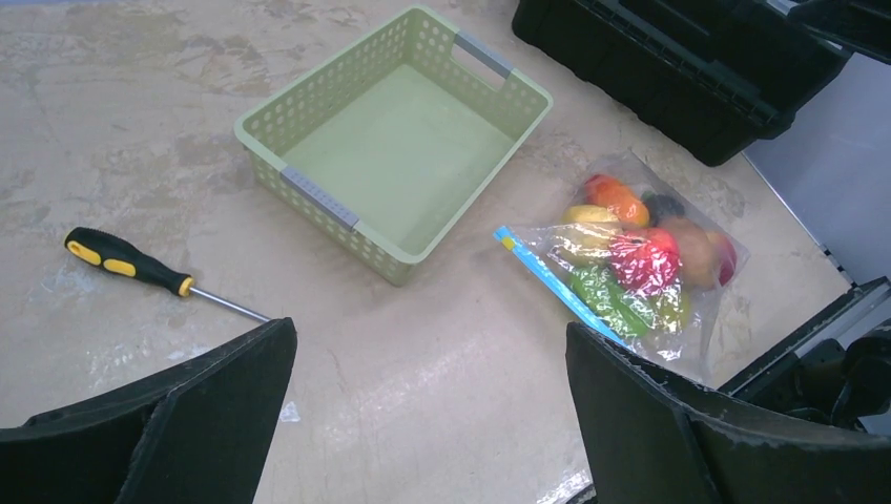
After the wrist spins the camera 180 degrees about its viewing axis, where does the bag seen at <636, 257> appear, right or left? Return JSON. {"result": "left"}
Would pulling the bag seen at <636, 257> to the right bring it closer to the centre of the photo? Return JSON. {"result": "no"}
